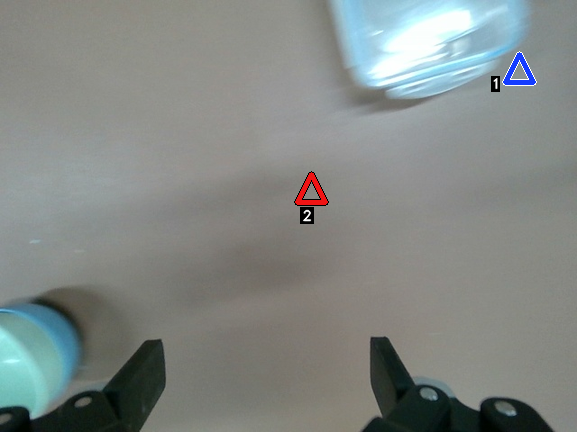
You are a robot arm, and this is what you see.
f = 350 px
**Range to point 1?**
Its depth is about 0.339 metres.

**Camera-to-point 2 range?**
Its depth is about 0.383 metres.

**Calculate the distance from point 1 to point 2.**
Around 0.236 metres.

